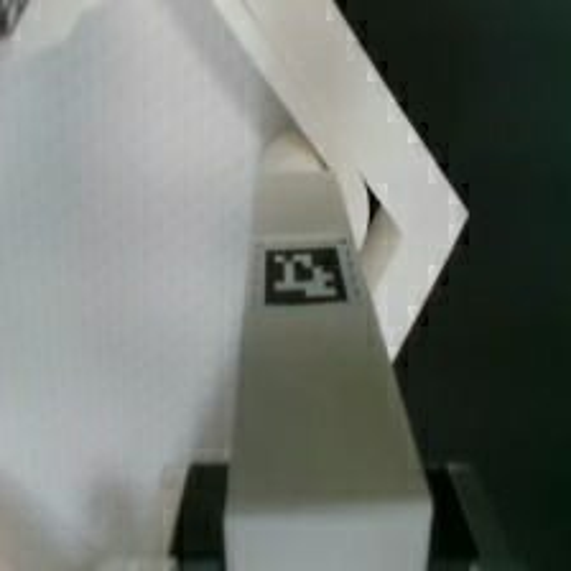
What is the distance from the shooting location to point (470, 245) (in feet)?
0.68

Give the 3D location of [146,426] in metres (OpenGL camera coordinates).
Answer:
(-0.075, -0.043, -0.213)

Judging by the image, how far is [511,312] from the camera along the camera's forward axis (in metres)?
0.22

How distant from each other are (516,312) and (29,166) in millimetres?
243

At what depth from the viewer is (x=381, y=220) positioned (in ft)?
0.58

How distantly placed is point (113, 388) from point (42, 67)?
9.1cm

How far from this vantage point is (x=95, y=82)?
17.5 cm

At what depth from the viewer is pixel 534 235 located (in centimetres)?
20.8

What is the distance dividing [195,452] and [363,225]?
11.6 cm

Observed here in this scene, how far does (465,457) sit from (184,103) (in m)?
0.19

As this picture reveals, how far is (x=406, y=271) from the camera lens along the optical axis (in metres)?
0.17

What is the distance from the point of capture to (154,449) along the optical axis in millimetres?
216

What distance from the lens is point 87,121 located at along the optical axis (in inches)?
7.02

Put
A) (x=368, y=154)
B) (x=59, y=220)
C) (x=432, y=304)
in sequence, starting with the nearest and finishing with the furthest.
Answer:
(x=368, y=154) < (x=59, y=220) < (x=432, y=304)

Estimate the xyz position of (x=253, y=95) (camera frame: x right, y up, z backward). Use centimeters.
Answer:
(-1.6, 4.7, -18.3)

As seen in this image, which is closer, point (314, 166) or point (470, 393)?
point (314, 166)

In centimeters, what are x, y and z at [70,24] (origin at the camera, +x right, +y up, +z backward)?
(-8.0, 5.3, -14.7)

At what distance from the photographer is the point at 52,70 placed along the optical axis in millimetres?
173

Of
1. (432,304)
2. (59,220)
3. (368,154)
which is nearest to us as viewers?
(368,154)

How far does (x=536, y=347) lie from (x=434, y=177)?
0.344 ft

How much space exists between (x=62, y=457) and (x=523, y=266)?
0.25 m

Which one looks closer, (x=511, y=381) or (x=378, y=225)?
(x=378, y=225)

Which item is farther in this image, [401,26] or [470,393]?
[470,393]
